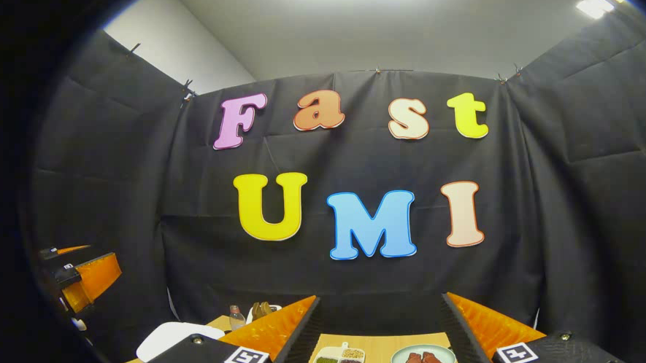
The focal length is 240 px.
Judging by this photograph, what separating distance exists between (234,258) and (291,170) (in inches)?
19.32

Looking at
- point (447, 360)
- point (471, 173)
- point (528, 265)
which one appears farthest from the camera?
point (471, 173)

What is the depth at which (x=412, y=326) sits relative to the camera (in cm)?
72.5

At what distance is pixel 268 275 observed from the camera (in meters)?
0.885

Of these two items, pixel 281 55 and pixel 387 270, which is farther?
pixel 281 55

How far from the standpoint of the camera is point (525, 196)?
2.330 ft

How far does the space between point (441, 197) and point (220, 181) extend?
0.956 meters

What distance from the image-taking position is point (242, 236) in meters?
0.936

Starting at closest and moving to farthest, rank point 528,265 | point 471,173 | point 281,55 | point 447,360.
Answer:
1. point 447,360
2. point 528,265
3. point 471,173
4. point 281,55

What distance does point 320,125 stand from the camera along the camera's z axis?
1030 millimetres

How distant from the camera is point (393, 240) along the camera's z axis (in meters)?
0.849

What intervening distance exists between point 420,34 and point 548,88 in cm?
170.0

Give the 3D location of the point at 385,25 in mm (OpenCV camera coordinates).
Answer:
(484, -1808, 1836)

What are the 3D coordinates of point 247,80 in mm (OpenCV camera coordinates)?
(-1133, -1578, 2903)

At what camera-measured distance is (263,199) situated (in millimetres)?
964

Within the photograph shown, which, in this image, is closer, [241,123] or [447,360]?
[447,360]

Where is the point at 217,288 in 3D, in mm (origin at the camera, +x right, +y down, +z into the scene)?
(-510, 518, 896)

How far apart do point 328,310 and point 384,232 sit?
0.432m

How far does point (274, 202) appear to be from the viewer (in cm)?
95.7

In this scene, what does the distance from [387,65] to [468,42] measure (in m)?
1.000

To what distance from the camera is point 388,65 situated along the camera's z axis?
7.816 feet

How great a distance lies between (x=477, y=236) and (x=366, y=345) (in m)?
0.644

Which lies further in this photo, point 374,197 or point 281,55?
point 281,55
